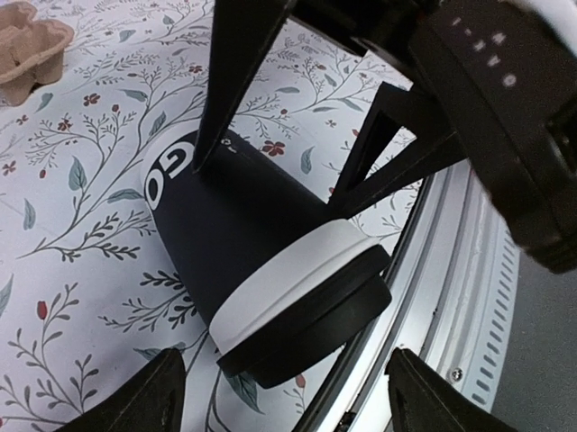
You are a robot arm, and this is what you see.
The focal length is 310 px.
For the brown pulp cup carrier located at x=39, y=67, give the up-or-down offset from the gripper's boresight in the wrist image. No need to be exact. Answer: Up: 120 mm.
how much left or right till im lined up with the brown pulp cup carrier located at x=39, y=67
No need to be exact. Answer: Left: 215 mm.
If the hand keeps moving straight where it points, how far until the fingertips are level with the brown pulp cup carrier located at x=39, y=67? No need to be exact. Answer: ~159 mm.
